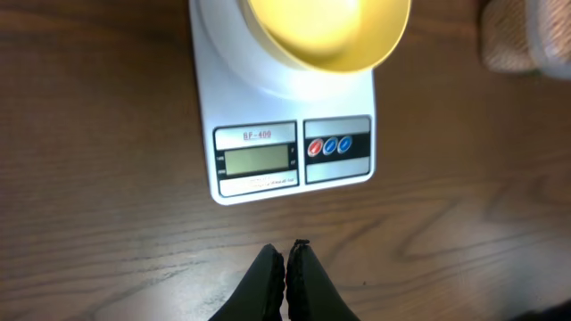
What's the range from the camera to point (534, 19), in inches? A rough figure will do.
11
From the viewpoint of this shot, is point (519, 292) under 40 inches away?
yes
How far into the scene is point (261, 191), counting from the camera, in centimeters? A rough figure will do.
24
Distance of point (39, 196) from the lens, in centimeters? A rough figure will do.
20
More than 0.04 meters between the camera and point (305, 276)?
yes
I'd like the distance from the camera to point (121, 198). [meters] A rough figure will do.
0.22
